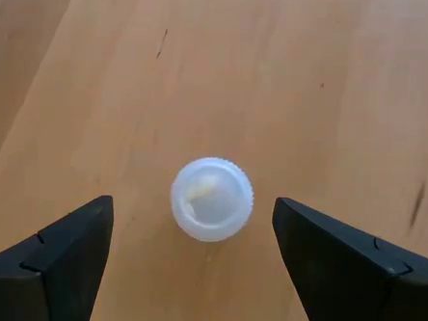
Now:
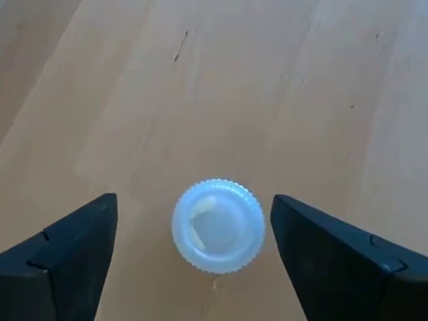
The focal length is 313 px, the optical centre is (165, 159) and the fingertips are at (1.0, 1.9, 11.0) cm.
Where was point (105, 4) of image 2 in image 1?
[90, 7]
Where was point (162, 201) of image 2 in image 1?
[156, 185]
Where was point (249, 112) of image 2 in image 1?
[227, 98]
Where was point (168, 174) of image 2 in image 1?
[159, 160]
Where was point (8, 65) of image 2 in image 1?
[3, 71]
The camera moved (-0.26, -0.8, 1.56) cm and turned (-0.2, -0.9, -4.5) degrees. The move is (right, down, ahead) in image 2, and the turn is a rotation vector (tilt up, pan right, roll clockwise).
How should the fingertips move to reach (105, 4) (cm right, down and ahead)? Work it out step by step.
Same point in image 1: (90, 7)
Lens distortion: small
With the camera's turn undone = (90, 7) rotated by (0.2, 0.9, 4.5) degrees = (107, 1)
Parallax in y = 1 - 4 = -3 px, too small to triangulate
Depth ≈ 20.1 cm
Right of the camera = (x - centre x) · depth / focal length = (105 - 165) · 20.1 / 313 = -3.9 cm
Down from the camera = (y - centre y) · depth / focal length = (4 - 159) · 20.1 / 313 = -10.0 cm
From the fingertips = (right, down, depth) - fingertips = (-3.9, -10.0, 20.1) - (1.0, 1.9, 11.0) = (-4.9, -11.9, 9.1) cm
Between the fingers? no
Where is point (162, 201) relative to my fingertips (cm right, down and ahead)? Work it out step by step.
Same point in image 1: (156, 185)
Lens distortion: small
With the camera's turn undone = (156, 185) rotated by (0.2, 0.9, 4.5) degrees = (159, 183)
Parallax in y = 183 - 201 = -18 px
Pixels from centre = 183 - 159 = 24 px
Depth = (focal length · move down - pixels from centre · move ahead) / parallax = (313 · (-0.8) - 24 · 1.56) / (-18) = (-250.4 - 37.44) / (-18) = -287.84 / (-18) = 16.0 cm
Right of the camera = (x - centre x) · depth / focal length = (162 - 165) · 16.0 / 313 = -0.2 cm
Down from the camera = (y - centre y) · depth / focal length = (201 - 159) · 16.0 / 313 = 2.1 cm
From the fingertips = (right, down, depth) - fingertips = (-0.2, 2.1, 16.0) - (1.0, 1.9, 11.0) = (-1.2, 0.2, 5.0) cm
Between the fingers? no
